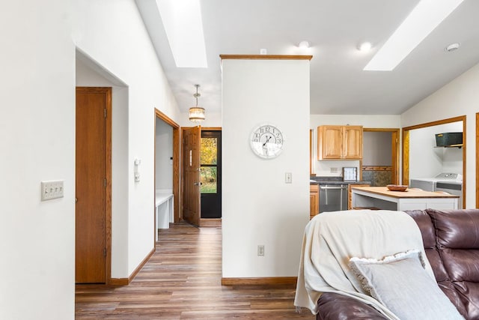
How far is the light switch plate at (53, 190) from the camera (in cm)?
163.7
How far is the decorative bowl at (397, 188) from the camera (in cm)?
398.2
